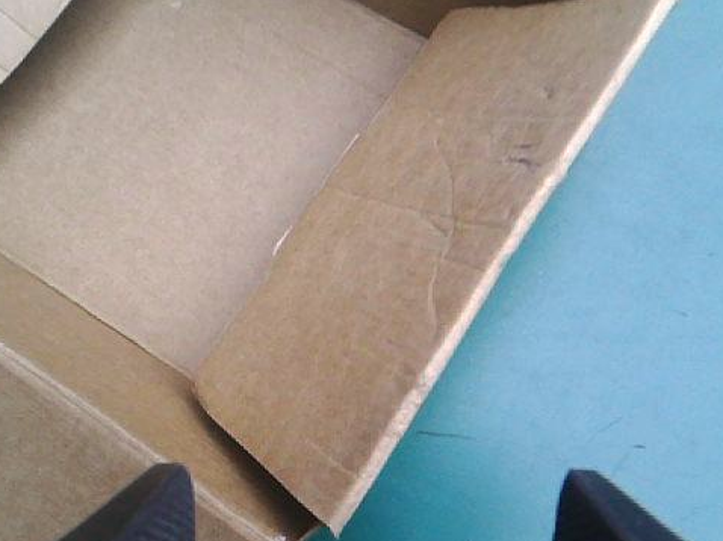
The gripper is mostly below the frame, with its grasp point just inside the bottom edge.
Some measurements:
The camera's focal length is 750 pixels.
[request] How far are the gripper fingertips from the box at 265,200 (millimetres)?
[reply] 212 millimetres
